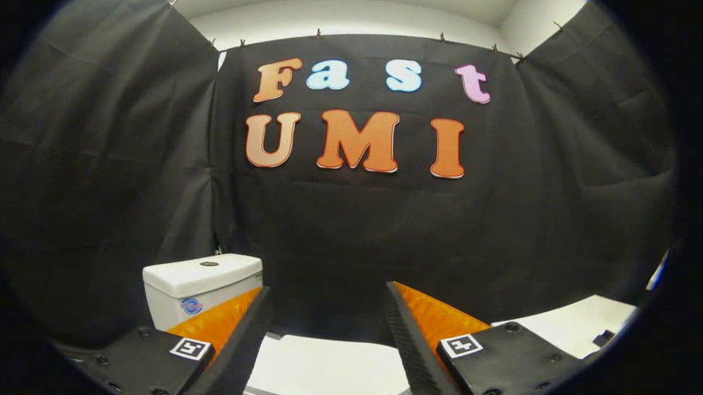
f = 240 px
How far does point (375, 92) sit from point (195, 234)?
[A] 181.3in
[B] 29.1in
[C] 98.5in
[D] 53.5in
[D] 53.5in
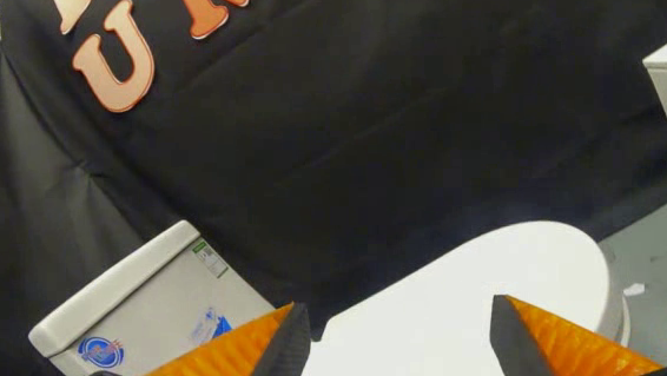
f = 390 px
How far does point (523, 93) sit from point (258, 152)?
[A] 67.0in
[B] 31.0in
[B] 31.0in
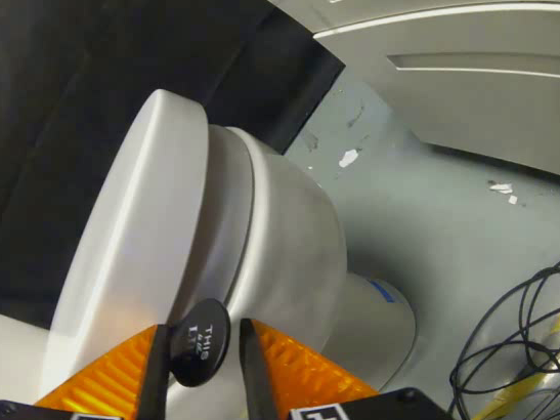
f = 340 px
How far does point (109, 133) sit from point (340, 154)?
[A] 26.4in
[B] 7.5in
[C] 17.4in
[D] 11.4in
[A] 26.4in
